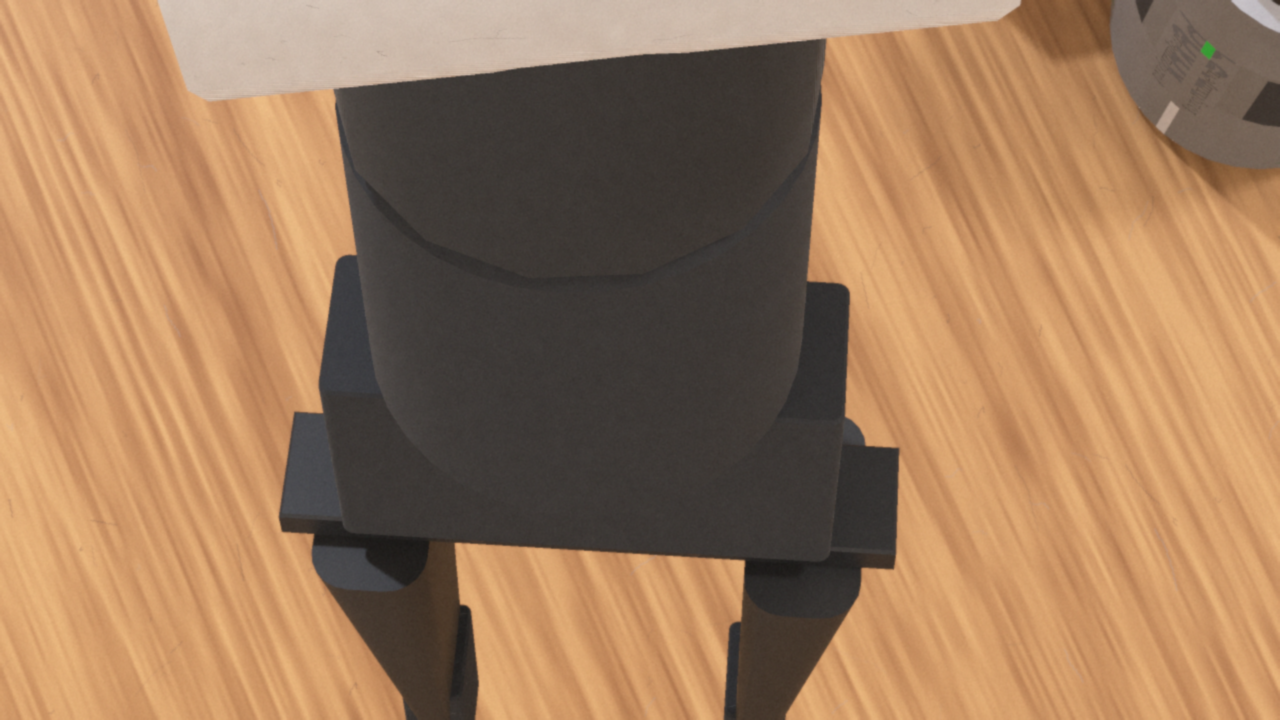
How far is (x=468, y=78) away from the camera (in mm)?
344

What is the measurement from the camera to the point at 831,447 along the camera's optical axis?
44.4 centimetres

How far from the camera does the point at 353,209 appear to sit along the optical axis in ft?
1.309

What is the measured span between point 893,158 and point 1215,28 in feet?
0.365

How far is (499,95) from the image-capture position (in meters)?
0.344

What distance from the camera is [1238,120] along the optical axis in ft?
2.407

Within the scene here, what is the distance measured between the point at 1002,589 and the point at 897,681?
35 millimetres

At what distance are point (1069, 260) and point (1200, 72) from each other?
0.072 m

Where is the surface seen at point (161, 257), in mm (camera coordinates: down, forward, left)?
(-26, 773, 121)

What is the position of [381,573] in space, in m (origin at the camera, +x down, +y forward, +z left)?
(0.033, 0.481, 0.041)

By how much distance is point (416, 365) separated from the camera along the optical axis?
1.344 ft

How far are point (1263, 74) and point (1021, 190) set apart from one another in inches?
3.66

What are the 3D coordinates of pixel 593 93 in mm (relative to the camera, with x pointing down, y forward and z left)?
(-30, 343, 5)

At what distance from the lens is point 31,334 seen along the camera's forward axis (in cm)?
77.0

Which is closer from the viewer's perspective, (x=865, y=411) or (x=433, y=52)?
(x=433, y=52)

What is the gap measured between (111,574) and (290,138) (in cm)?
11.9

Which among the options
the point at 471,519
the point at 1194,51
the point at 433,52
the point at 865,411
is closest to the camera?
the point at 433,52

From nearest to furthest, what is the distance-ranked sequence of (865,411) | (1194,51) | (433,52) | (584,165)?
(433,52), (584,165), (1194,51), (865,411)

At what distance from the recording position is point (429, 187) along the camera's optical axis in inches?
14.44

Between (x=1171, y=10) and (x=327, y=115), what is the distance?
21.6 cm

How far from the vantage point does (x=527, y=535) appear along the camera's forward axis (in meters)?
0.474

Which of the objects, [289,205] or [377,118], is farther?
[289,205]

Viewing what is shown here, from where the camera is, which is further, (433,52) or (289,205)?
(289,205)
